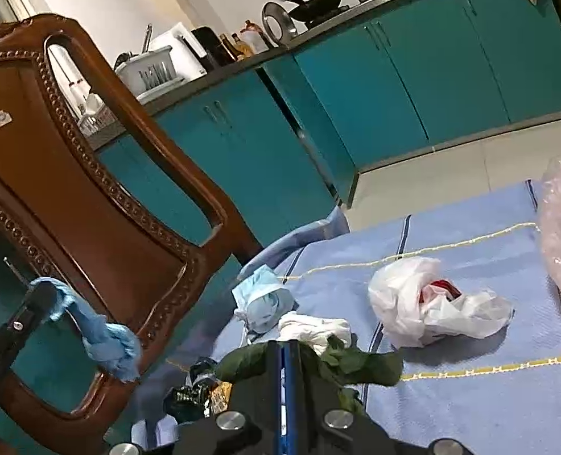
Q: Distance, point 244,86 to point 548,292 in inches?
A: 48.4in
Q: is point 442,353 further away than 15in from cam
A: no
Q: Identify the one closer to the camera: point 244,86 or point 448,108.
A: point 244,86
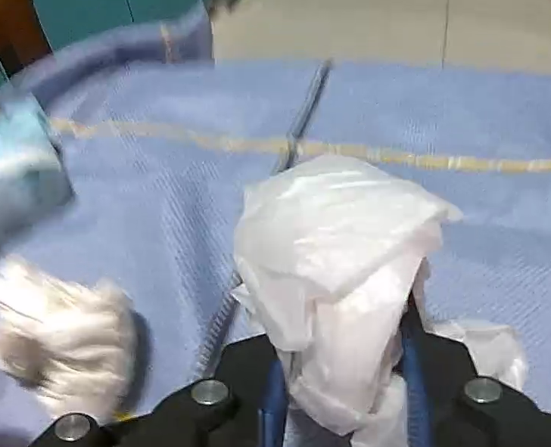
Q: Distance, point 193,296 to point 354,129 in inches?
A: 5.0in
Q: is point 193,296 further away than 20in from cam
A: no
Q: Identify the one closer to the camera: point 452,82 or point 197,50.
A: point 452,82
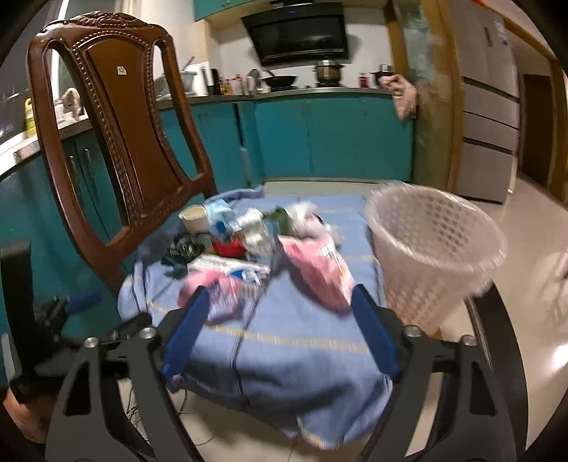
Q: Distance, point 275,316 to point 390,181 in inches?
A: 69.0in
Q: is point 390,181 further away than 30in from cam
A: yes
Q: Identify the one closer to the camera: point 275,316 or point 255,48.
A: point 275,316
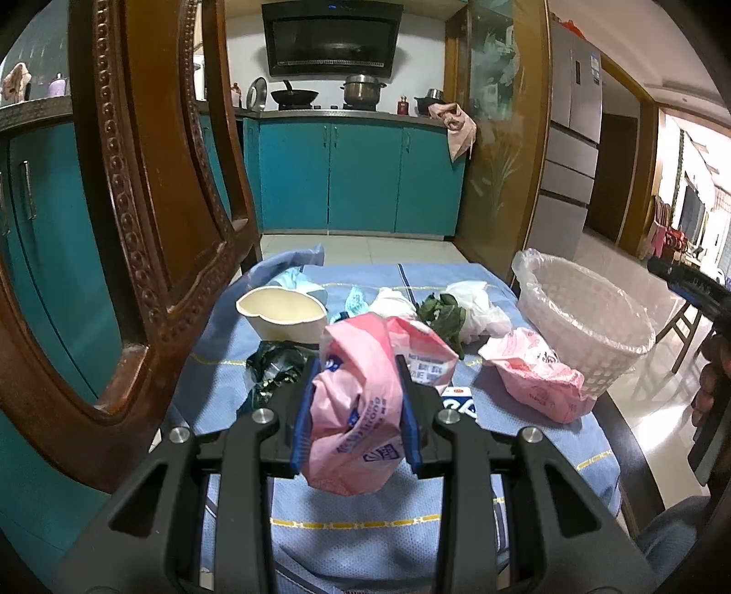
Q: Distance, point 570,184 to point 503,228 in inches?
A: 36.3in
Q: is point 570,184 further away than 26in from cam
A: yes
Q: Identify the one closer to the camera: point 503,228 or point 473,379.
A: point 473,379
